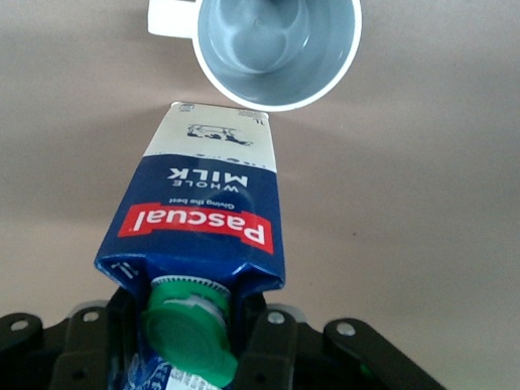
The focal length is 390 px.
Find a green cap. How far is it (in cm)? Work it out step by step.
Pixel: (184, 318)
Endpoints: (143, 332), (226, 332)
Size in the image = 226 - 143 = 83 px
Physical size: about 2.8 cm
Depth = focal length * physical size / size in the image = 390 * 2.8 / 83 = 13.2 cm
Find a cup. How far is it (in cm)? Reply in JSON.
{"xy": [271, 22], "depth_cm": 27.9}
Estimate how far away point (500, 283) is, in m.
0.357
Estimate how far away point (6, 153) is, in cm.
31.5
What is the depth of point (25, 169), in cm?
31.9
